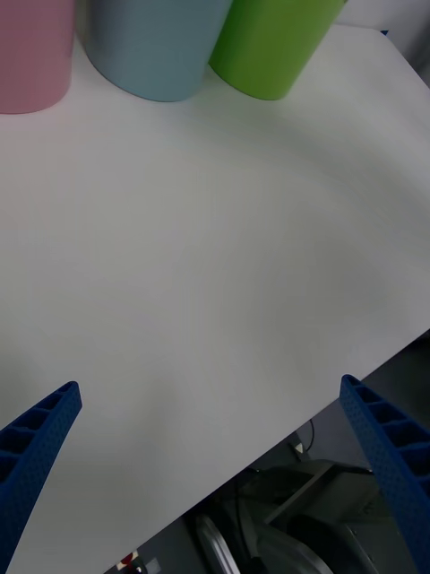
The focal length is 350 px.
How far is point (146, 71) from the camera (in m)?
0.40
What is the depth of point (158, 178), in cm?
38.5
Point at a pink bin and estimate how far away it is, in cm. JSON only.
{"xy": [35, 47], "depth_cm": 30.3}
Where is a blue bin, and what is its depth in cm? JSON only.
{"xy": [160, 50], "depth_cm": 37.6}
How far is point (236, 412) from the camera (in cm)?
30.8
